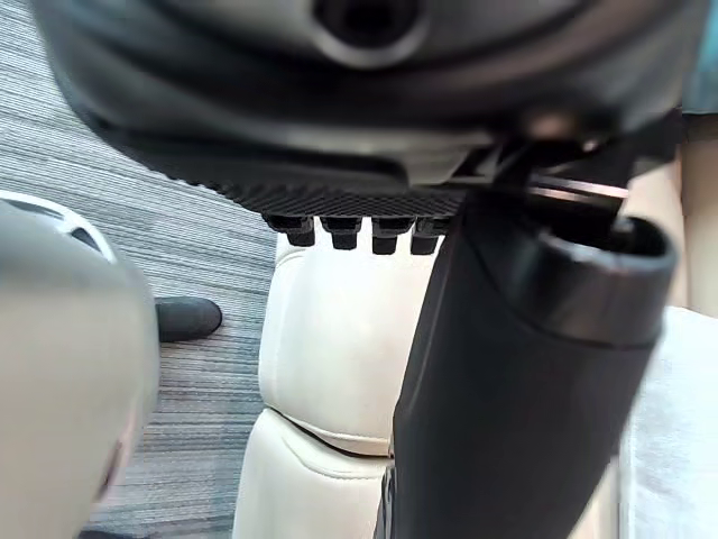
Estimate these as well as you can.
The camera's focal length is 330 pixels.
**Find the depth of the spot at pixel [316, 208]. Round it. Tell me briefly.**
The spot at pixel [316, 208] sits about 8 centimetres away.

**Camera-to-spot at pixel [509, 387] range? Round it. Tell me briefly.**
Maybe 5 centimetres.

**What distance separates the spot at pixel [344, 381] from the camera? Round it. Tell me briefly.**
Roughly 26 centimetres.

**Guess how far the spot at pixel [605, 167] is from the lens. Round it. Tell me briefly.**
That's 5 centimetres.

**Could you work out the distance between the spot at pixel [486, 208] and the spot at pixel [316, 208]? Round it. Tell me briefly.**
Estimated: 4 centimetres.

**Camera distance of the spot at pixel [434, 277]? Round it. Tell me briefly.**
About 6 centimetres.

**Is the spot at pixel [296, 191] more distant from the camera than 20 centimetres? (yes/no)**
no

